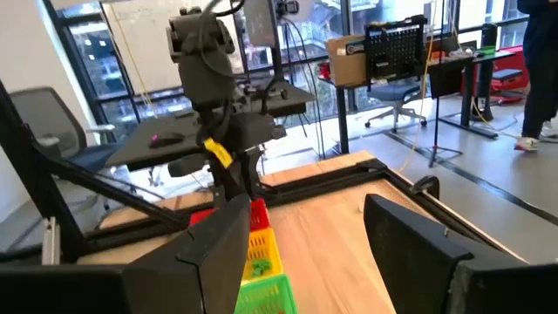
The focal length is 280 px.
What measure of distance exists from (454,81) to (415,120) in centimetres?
62.3

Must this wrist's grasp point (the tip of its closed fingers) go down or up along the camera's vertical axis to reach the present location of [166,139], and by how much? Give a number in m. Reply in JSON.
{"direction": "up", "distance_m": 0.079}

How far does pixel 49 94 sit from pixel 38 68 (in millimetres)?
802

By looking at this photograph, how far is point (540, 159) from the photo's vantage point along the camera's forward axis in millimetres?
2288

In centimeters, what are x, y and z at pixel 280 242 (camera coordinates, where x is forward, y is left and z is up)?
(55.4, 0.8, -16.8)

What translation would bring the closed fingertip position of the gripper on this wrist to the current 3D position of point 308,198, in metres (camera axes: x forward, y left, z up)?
(0.573, -0.047, -0.082)

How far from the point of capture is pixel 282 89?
3.622 feet

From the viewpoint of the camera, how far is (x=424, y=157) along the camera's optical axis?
2641 millimetres

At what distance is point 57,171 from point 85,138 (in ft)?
7.728

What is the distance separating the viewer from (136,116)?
3140mm

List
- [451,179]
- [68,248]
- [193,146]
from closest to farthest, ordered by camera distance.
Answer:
[68,248]
[193,146]
[451,179]

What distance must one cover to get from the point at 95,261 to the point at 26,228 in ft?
8.671

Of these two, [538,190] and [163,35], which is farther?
[163,35]

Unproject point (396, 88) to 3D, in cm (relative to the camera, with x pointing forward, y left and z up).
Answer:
(316.2, -125.7, 76.6)

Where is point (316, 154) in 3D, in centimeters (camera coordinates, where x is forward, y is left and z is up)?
(298.2, -34.2, 1.9)

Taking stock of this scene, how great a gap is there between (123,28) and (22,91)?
101.1 centimetres

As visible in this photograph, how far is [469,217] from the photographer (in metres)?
1.806

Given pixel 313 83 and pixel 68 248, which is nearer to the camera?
pixel 68 248

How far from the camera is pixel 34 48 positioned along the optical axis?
270.5 cm

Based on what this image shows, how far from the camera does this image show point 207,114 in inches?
15.09

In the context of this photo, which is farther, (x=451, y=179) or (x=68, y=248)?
(x=451, y=179)

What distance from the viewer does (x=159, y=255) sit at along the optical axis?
0.201ft

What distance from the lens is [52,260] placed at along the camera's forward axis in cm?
53.2

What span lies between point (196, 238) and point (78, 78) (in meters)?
3.827

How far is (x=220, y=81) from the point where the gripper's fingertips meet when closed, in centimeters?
26.0

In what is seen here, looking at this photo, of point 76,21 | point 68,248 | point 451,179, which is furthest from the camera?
point 76,21

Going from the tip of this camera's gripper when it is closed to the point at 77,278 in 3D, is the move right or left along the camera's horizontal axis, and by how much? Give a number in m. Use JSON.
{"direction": "left", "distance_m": 0.037}
